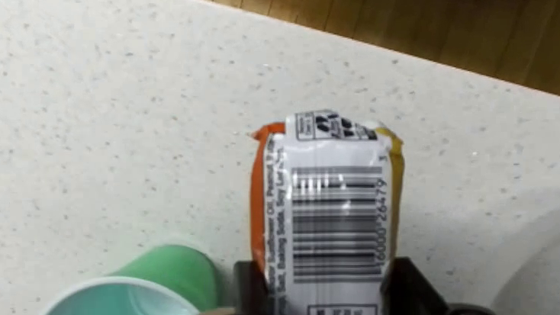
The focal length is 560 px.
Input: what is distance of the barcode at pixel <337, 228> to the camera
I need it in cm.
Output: 16 centimetres
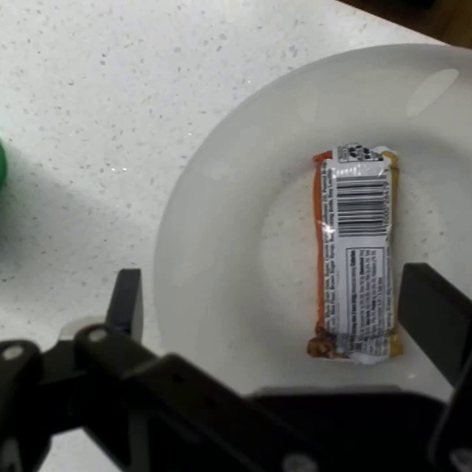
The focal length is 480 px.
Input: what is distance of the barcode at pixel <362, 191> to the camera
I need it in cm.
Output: 26 centimetres
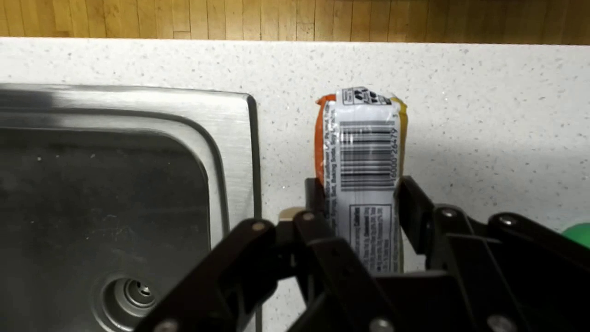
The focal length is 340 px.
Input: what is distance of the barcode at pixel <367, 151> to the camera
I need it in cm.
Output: 16 centimetres
